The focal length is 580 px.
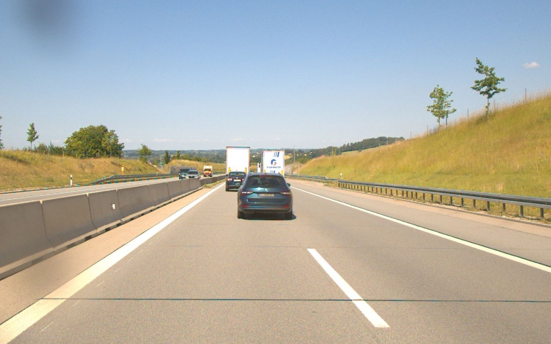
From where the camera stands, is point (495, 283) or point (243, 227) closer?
point (495, 283)

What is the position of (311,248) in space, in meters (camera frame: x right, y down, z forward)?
(0.72, 1.47, 11.82)

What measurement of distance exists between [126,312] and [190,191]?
34139 millimetres

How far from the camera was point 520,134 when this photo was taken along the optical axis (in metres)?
34.8

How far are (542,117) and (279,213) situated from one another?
25.2 meters

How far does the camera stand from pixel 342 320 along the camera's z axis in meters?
6.17

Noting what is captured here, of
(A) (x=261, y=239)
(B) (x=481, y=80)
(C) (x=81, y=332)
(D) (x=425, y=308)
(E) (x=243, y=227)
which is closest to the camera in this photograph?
(C) (x=81, y=332)

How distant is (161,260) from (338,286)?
3.48 meters

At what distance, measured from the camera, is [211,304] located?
6771 millimetres

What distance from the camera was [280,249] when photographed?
453 inches

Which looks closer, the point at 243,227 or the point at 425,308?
the point at 425,308

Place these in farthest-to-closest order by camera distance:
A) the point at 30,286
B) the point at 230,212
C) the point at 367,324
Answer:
the point at 230,212
the point at 30,286
the point at 367,324

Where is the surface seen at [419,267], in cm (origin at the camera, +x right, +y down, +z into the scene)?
(234, 148, 960)

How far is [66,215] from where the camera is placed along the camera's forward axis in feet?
40.2

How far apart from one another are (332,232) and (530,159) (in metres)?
17.6

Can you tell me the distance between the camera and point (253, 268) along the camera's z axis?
30.7 feet

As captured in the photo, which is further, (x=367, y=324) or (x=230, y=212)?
(x=230, y=212)

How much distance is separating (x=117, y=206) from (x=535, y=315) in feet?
40.8

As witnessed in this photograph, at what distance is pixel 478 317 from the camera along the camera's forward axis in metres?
6.30

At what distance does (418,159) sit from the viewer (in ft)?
151

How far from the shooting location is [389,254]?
36.9 feet

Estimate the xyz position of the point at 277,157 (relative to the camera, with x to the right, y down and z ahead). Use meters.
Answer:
(0.22, -1.67, 69.27)

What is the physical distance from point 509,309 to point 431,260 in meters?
3.61
